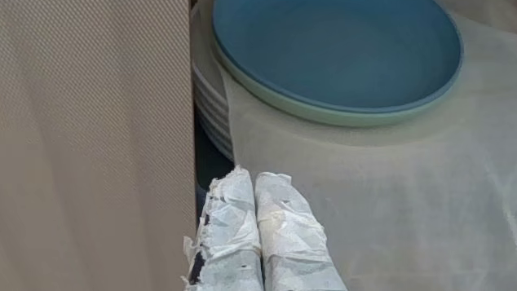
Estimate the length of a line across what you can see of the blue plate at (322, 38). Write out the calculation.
Physical size ≈ 19.2 cm
Endpoints: (211, 23), (463, 59)
Size in the image = sqrt((463 - 211)^2 + (59 - 23)^2) = 255 px
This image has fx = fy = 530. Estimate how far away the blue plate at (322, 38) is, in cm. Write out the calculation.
Depth = focal length * physical size / size in the image = 530 * 19.2 / 255 = 39.9 cm
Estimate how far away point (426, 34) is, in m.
0.427
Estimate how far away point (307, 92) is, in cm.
37.5
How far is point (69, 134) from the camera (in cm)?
26.6
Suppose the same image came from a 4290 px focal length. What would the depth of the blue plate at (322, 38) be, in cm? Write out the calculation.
Depth = focal length * physical size / size in the image = 4290 * 19.2 / 255 = 323.0 cm
